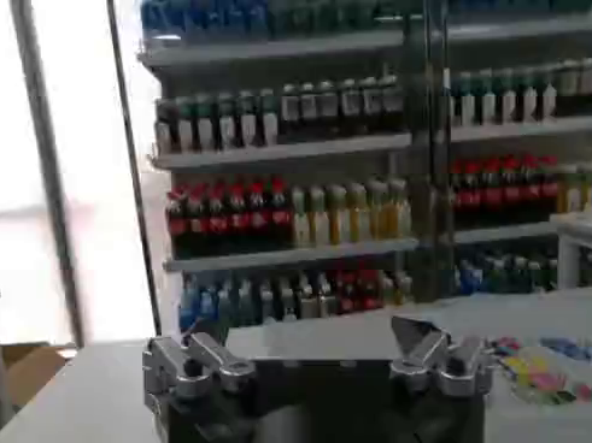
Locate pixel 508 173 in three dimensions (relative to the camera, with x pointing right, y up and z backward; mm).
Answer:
(757, 170, -1432)

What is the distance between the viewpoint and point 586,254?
4.833ft

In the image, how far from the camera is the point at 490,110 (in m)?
1.414

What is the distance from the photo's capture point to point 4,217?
195.3 centimetres

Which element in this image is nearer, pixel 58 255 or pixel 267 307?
pixel 267 307

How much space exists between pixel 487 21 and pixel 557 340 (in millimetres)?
1298

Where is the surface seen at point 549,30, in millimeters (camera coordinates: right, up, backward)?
(893, 674, -1420)

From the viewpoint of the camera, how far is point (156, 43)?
4.512 ft

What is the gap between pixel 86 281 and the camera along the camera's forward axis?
6.601 feet

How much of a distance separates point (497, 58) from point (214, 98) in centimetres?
115.7

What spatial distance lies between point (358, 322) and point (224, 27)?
1.177m

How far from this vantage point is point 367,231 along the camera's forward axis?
1406 mm

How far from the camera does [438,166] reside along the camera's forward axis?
1.255m

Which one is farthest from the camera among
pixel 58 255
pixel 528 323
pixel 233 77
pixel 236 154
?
pixel 58 255

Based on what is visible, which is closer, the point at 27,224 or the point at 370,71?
the point at 370,71

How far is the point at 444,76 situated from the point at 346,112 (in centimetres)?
33.6

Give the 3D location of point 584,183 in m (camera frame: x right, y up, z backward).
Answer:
(1.037, 0.136, -1.444)

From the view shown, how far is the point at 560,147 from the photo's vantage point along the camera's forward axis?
5.857 ft

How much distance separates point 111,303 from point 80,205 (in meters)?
0.533

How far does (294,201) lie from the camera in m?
1.390

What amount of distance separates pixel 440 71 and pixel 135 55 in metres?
0.993

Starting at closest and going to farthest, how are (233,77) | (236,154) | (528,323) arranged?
(528,323) → (236,154) → (233,77)

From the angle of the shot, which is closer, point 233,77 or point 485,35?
point 485,35
